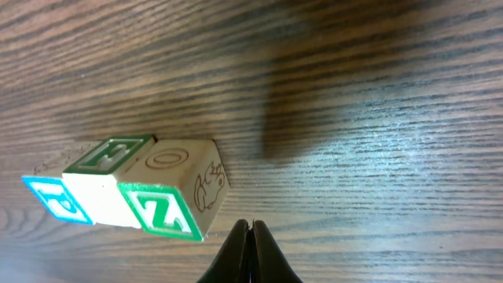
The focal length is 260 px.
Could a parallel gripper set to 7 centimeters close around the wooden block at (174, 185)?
yes
